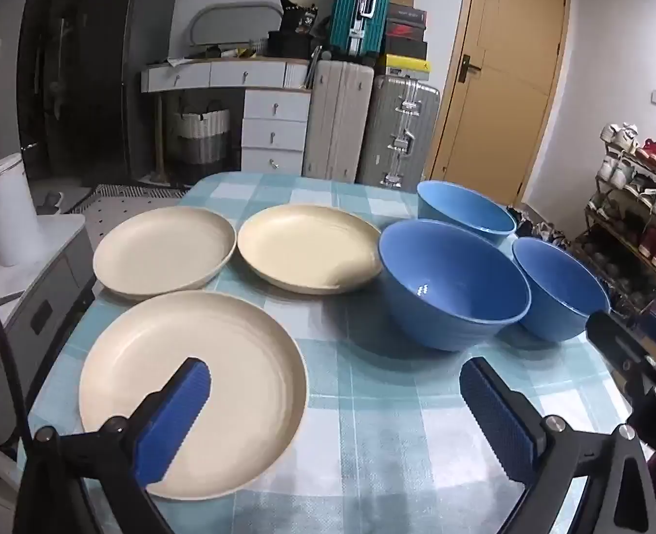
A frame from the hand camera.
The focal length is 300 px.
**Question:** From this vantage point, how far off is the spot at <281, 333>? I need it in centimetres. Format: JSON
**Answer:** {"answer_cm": 24.9}

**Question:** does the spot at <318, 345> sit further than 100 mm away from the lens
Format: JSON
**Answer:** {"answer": true}

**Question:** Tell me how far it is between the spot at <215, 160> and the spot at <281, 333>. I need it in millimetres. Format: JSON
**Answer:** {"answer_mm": 1573}

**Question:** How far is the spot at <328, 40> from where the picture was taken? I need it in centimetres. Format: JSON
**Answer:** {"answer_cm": 121.7}

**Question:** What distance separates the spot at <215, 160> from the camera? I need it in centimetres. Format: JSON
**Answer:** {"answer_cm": 154.5}

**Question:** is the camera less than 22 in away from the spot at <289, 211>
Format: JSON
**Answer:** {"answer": true}

